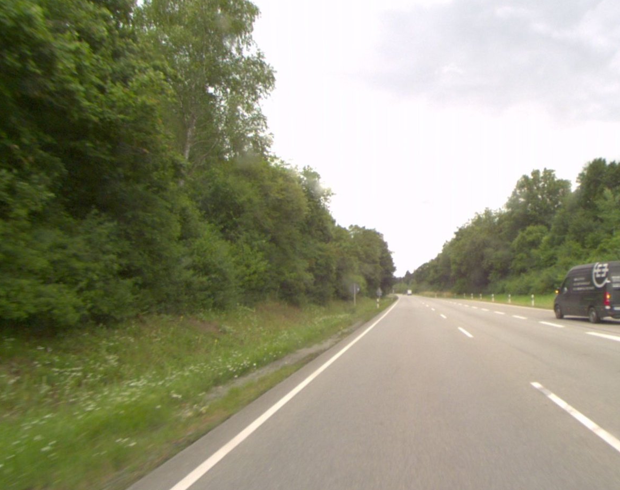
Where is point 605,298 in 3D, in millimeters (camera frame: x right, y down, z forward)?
(11667, 2005, 17108)

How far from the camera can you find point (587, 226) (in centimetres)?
4784

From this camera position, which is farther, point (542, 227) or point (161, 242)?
point (542, 227)

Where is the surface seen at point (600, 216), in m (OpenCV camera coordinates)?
(33.83, -3.59, 51.50)

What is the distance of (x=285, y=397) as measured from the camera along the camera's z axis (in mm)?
7908

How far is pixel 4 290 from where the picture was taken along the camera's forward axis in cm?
940

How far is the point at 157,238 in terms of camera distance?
14.2m

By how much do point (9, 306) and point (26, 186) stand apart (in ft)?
8.45

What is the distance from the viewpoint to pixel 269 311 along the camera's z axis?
79.5ft

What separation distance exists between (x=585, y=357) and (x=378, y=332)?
10.4 m

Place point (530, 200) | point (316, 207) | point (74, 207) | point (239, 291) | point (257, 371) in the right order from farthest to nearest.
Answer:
point (530, 200), point (316, 207), point (239, 291), point (74, 207), point (257, 371)

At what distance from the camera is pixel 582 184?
5506 cm

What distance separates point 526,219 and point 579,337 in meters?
65.6

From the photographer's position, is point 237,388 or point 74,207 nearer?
point 237,388

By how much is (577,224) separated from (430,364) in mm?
48013

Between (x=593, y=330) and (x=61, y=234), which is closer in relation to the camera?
(x=61, y=234)

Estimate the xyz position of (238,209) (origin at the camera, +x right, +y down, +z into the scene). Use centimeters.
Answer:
(-302, -155, 2431)

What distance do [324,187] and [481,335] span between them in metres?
21.6

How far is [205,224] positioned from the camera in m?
21.0

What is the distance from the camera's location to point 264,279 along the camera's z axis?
77.5 ft

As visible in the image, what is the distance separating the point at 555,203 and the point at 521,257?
1167 centimetres

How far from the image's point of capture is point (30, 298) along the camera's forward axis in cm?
972

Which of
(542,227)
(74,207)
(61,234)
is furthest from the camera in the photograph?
(542,227)
